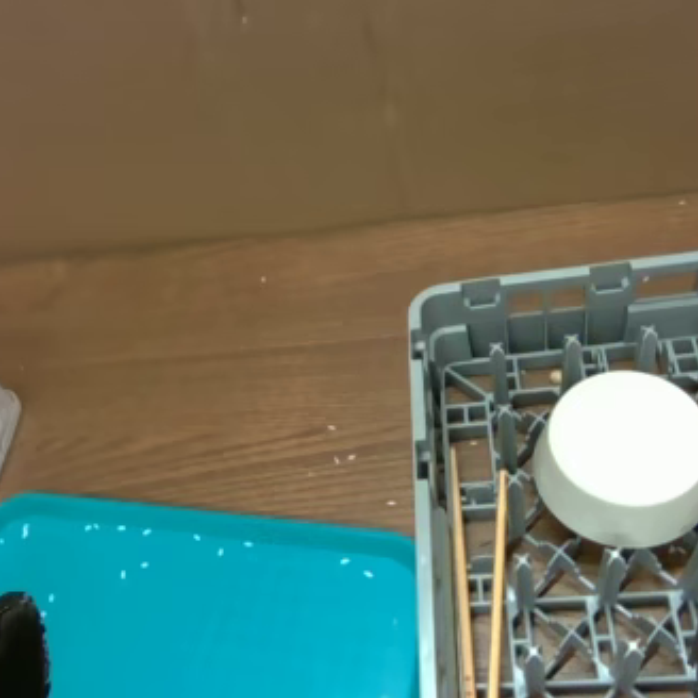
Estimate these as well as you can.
| fingertips → the small white bowl @ 624,467 | 36.2 cm |
